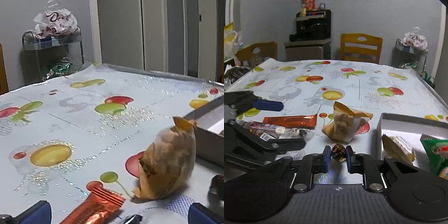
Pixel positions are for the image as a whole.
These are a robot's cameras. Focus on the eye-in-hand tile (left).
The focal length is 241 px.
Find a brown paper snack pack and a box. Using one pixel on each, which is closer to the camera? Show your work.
Brown paper snack pack: pixel (169, 167), depth ~ 20.4 cm
Box: pixel (213, 145), depth ~ 24.3 cm
Depths: 20.4 < 24.3
Closer to the camera: brown paper snack pack
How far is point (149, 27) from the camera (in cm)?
225.6
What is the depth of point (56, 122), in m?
0.388
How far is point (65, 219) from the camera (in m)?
0.183
